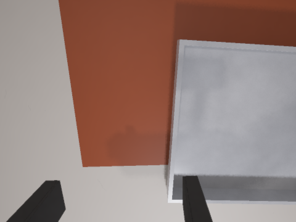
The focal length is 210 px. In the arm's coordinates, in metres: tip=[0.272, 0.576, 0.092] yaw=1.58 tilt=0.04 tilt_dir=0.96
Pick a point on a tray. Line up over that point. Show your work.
Tray: at (257, 120)
Where the gripper would land: (142, 108)
Error right in the picture: about 0.158 m
Error up in the picture: about -0.021 m
Picture right, in the arm's axes = (cos(yaw), sin(yaw)) = (cos(1.58), sin(1.58)) = (-0.009, 1.000)
Picture up, in the arm's axes = (-sin(yaw), cos(yaw)) = (-1.000, -0.009)
Move = error right * picture right + error up * picture up = 0.158 * (-0.009, 1.000) + (-0.021) * (-1.000, -0.009) = (0.020, 0.158) m
New position = tip + move = (0.272, 0.576) + (0.020, 0.158) = (0.292, 0.734) m
Distance to move = sqrt(0.020^2 + 0.158^2) = 0.159 m
Lined up before moving (within 0.02 m)? 0.159 >= 0.02, so no
